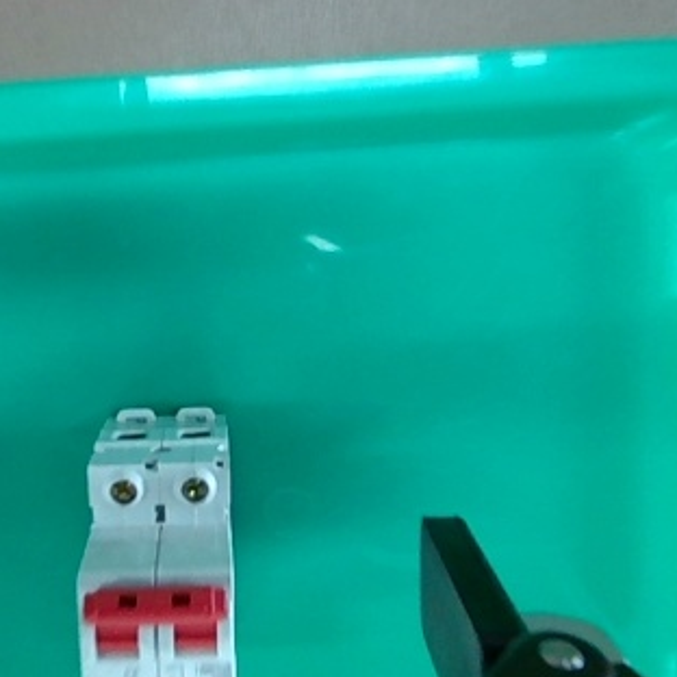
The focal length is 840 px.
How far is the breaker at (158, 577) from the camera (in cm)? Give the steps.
Physical span ≈ 3.5 cm
Endpoints: (79, 577), (233, 577)
Span in the image = 233 - 79 = 154 px
Depth = focal length × physical span / span in the image = 840 × 3.5 / 154 = 19.1 cm
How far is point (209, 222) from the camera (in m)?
0.24
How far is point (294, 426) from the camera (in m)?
0.25
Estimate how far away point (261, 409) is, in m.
0.25
